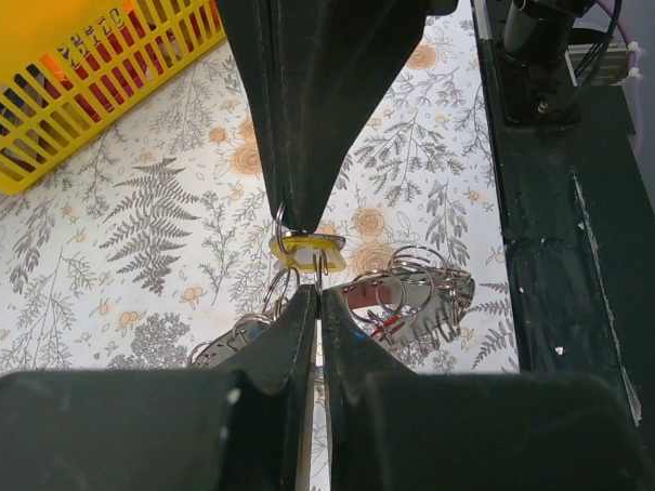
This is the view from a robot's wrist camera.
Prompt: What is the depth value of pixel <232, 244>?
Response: 38.9cm

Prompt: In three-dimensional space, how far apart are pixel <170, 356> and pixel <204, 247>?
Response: 10.2cm

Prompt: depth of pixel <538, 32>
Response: 40.8cm

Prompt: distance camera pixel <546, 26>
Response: 40.1cm

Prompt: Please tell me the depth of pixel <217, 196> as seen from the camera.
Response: 41.7cm

